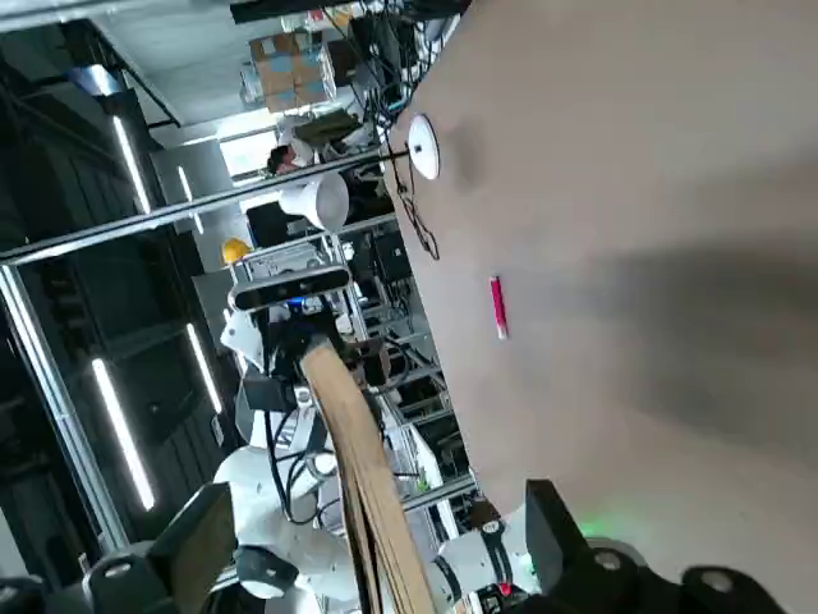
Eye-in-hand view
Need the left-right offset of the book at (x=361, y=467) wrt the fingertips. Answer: left by 1.2 cm
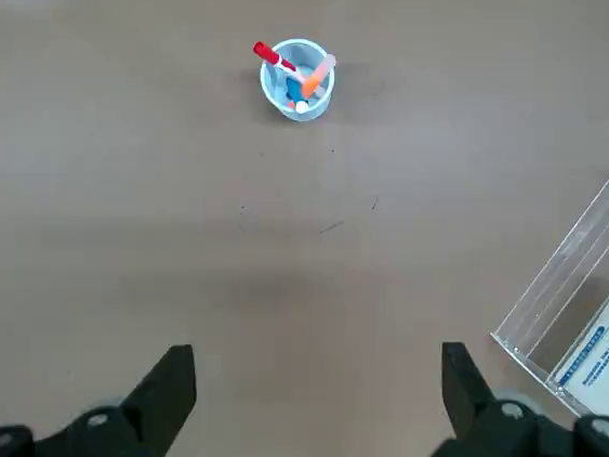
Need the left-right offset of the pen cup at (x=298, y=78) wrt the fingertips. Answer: left by 5.4 cm
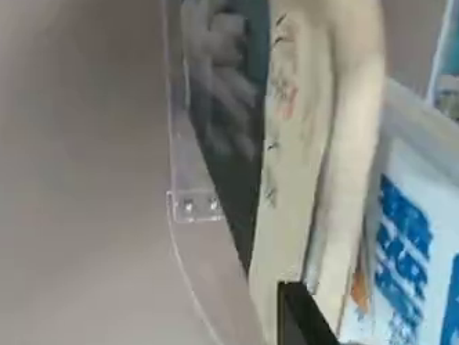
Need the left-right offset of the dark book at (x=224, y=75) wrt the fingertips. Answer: right by 4.4 cm
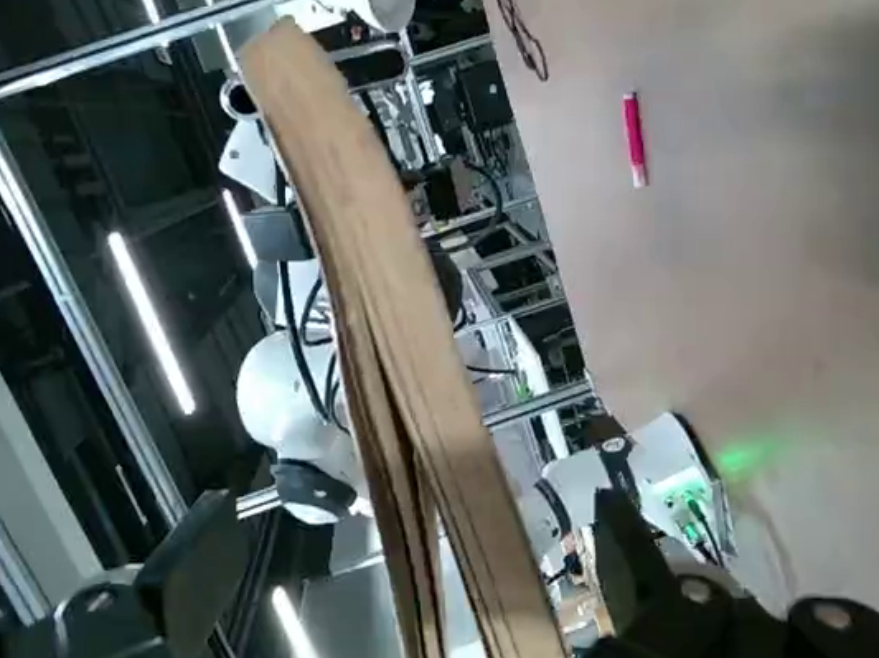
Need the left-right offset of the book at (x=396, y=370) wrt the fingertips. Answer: left by 0.3 cm
